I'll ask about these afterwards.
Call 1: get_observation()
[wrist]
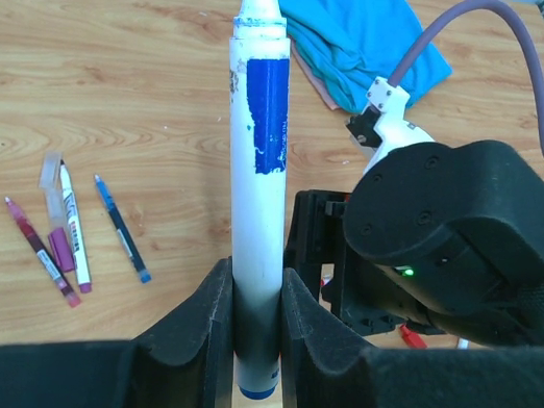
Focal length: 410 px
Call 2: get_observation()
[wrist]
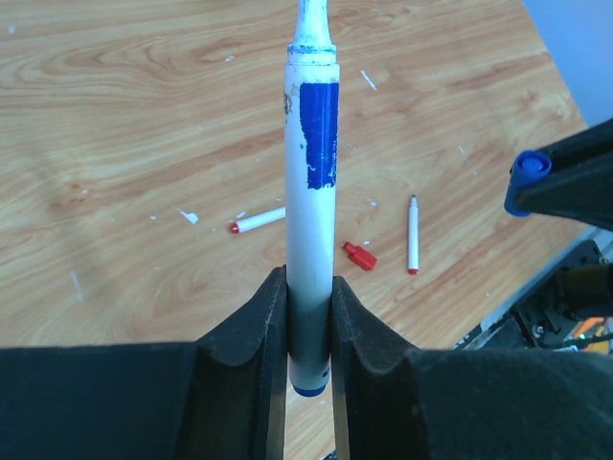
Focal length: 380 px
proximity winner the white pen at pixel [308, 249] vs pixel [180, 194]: the white pen at pixel [308, 249]
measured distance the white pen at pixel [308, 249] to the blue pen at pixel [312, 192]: 17 mm
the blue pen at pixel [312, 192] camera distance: 102 mm
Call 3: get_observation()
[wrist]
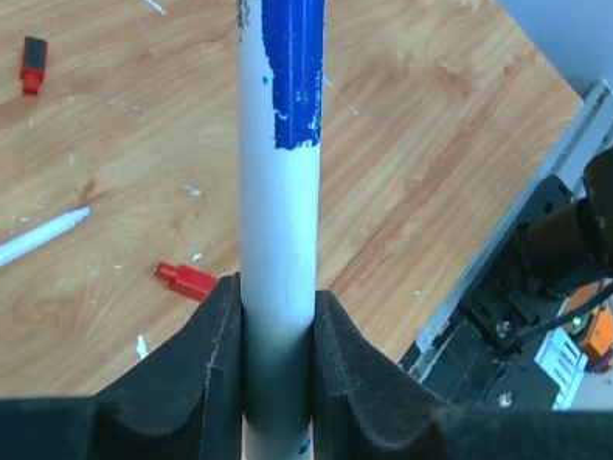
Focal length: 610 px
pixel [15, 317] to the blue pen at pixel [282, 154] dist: 242 mm
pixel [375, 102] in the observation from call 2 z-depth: 413 mm
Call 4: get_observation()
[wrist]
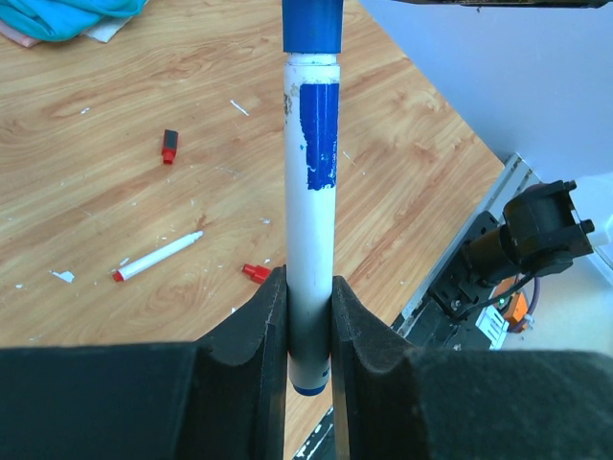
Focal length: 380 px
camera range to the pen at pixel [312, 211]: 104 mm
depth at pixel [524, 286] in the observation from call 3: 479 mm
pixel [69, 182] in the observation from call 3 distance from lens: 332 mm
